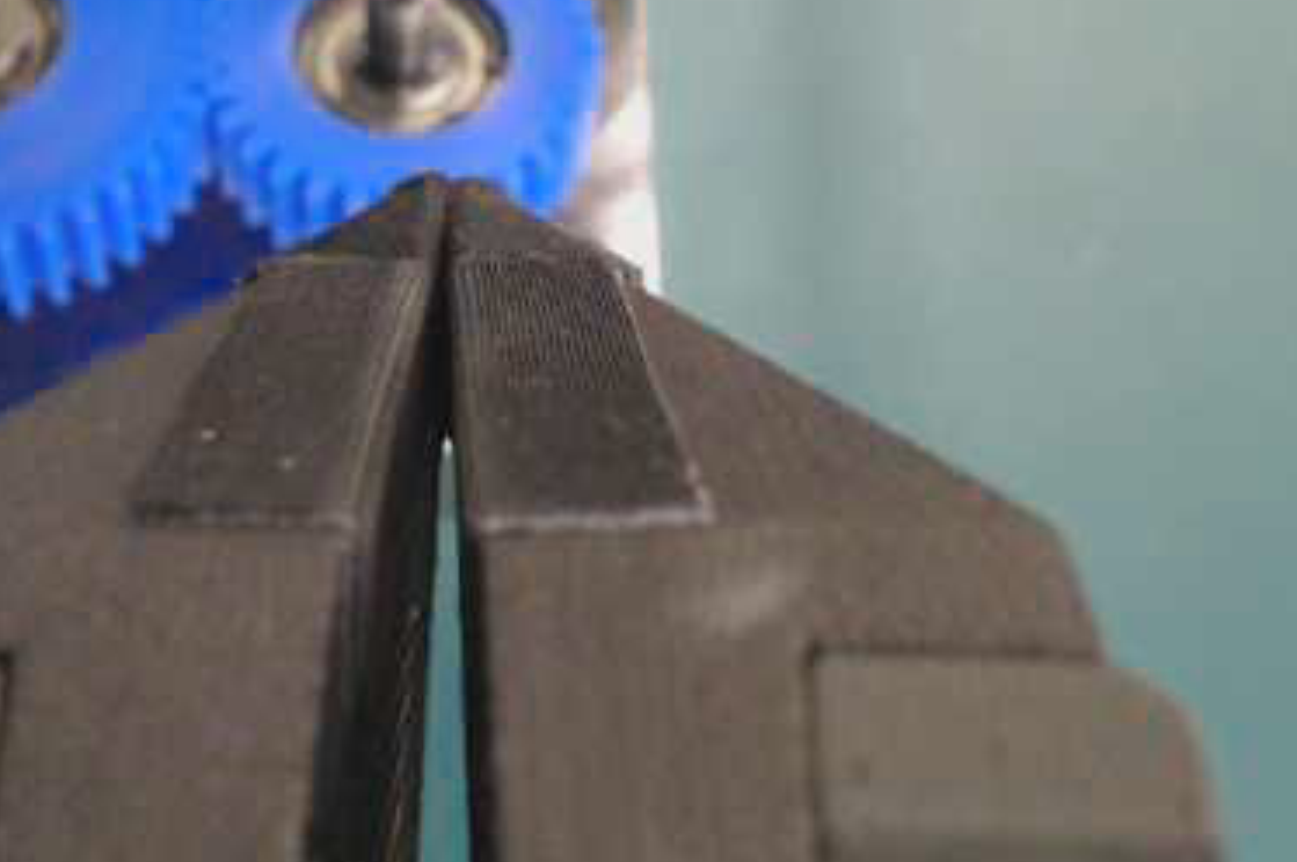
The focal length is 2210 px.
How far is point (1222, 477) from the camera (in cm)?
34.3
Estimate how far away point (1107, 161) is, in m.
0.376
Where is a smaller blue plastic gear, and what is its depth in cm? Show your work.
Location: (300, 165)
Edge pixels: (218, 88), (598, 43)
Size in the image = sqrt((598 - 218)^2 + (88 - 43)^2) = 383 px
Physical size: about 5.5 cm
Depth = focal length * physical size / size in the image = 2210 * 5.5 / 383 = 31.7 cm
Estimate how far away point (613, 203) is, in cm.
34.6
